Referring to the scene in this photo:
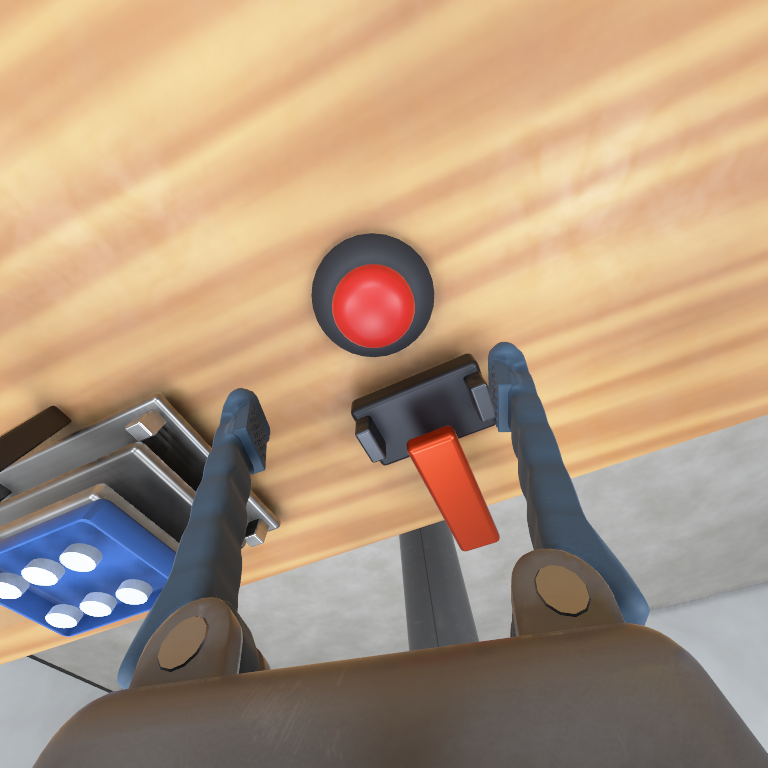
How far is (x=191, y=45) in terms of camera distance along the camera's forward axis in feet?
0.681

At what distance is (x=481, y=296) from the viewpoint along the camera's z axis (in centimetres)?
29.3

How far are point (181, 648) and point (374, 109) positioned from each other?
30.0cm

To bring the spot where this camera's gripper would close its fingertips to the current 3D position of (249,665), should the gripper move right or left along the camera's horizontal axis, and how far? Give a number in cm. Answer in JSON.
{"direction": "left", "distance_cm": 2.4}

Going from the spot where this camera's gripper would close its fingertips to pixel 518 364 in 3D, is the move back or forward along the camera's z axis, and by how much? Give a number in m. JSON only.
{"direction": "back", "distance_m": 0.027}

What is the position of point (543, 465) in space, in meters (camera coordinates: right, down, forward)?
(0.047, 0.024, 0.094)

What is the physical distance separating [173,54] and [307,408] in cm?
28.5

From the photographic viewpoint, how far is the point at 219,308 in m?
0.290

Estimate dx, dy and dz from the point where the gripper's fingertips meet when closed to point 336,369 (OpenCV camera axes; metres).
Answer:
(-0.043, -0.018, 0.147)

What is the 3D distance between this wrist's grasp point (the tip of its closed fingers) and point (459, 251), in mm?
169

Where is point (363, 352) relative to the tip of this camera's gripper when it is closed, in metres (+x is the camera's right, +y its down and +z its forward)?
(-0.013, -0.033, 0.115)

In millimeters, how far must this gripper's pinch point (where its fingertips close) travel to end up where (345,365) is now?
151

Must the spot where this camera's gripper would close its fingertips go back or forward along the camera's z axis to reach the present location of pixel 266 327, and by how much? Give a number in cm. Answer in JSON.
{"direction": "forward", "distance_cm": 12.3}

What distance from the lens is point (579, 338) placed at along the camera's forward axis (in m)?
0.317

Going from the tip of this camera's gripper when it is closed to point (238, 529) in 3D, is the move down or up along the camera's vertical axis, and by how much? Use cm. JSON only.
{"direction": "down", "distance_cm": 4.7}

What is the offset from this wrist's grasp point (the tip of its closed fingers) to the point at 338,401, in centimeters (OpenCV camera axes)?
(-4.4, 1.5, 16.5)

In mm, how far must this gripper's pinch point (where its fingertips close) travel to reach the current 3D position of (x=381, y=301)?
94

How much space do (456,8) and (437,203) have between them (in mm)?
109

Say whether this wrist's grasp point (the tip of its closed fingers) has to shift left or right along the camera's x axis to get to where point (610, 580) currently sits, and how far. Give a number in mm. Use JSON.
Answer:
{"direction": "right", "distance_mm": 51}

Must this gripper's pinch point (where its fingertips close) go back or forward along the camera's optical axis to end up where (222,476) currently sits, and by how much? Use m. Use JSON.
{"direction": "back", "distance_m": 0.061}
